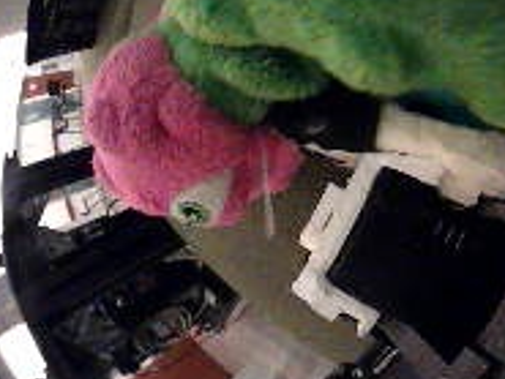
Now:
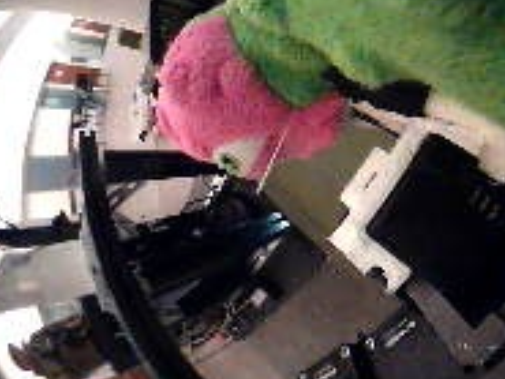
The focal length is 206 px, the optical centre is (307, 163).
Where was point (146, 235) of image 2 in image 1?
[83, 245]
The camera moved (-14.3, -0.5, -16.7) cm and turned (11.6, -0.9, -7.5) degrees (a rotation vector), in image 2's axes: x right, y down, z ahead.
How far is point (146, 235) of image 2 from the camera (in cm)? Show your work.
Match in image 1: (83, 245)
Lens distortion: too large to triangulate
Estimated depth ≈ 44.9 cm
